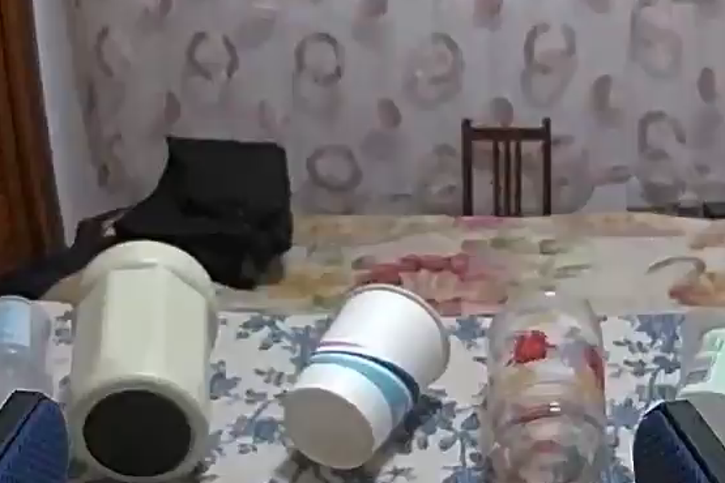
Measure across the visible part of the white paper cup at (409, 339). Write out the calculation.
Physical size: about 6.3 cm
Endpoints: (341, 308), (448, 357)
Size in the image = sqrt((448 - 341)^2 + (357 - 308)^2) = 118 px
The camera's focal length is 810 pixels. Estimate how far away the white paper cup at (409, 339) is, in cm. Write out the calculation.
Distance = focal length * physical size / size in the image = 810 * 6.3 / 118 = 43.2 cm
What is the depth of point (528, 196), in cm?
221.2
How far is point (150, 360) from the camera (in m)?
0.366
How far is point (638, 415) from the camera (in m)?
0.400
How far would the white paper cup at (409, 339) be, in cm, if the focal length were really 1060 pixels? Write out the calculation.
Distance = focal length * physical size / size in the image = 1060 * 6.3 / 118 = 56.6 cm
